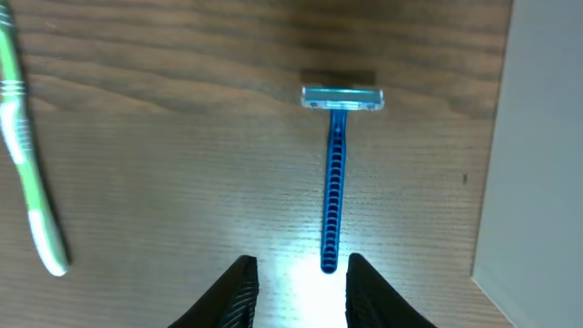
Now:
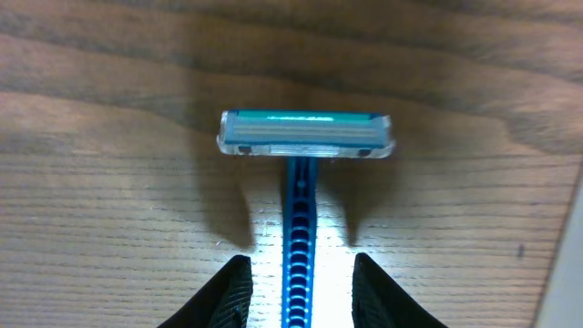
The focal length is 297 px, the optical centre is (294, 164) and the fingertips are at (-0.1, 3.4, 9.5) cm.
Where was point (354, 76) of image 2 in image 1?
[366, 74]
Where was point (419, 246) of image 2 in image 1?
[403, 173]
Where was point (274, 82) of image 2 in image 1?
[325, 76]
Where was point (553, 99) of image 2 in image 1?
[472, 89]
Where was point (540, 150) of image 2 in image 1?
[469, 116]
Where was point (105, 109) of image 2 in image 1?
[237, 90]
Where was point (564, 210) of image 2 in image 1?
[487, 152]
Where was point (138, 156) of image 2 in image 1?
[252, 115]
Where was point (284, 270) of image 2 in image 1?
[326, 179]
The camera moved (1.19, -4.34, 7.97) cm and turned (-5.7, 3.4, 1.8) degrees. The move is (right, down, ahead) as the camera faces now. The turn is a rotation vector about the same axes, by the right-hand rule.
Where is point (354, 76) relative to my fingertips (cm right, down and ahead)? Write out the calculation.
Same point in image 1: (366, 74)
Lens distortion: small
With the camera's turn undone = (366, 74) rotated by (5.7, -3.4, -1.8) degrees = (346, 40)
Parallax in y = 40 − 76 = -36 px
Pixels from centre = 40 − 164 = -124 px
Depth = (focal length × move down − pixels from centre × move ahead) / parallax = (297 × (-4.34) − (-124) × 7.97) / (-36) = (-1288.98 − (-988.28)) / (-36) = -300.7 / (-36) = 8.4 cm
Right of the camera = (x − centre x) × depth / focal length = (354 − 294) × 8.4 / 297 = 1.7 cm
Down from the camera = (y − centre y) × depth / focal length = (76 − 164) × 8.4 / 297 = -2.5 cm
From the fingertips = (right, down, depth) − fingertips = (1.7, -2.5, 8.4) − (-0.1, 3.4, 9.5) = (1.8, -5.9, -1.1) cm
If I closed now, would that point be between the fingertips? no
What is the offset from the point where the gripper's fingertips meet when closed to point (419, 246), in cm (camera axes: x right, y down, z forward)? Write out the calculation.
Same point in image 1: (403, 173)
Lens distortion: small
With the camera's turn undone = (403, 173) rotated by (5.7, -3.4, -1.8) degrees = (383, 140)
Parallax in y = 140 − 246 = -106 px
Pixels from centre = 140 − 164 = -24 px
Depth = (focal length × move down − pixels from centre × move ahead) / parallax = (297 × (-4.34) − (-24) × 7.97) / (-106) = (-1288.98 − (-191.28)) / (-106) = -1097.7 / (-106) = 10.4 cm
Right of the camera = (x − centre x) × depth / focal length = (419 − 294) × 10.4 / 297 = 4.4 cm
Down from the camera = (y − centre y) × depth / focal length = (246 − 164) × 10.4 / 297 = 2.9 cm
From the fingertips = (right, down, depth) − fingertips = (4.4, 2.9, 10.4) − (-0.1, 3.4, 9.5) = (4.5, -0.5, 0.9) cm
If I closed now, would that point be between the fingertips? maybe
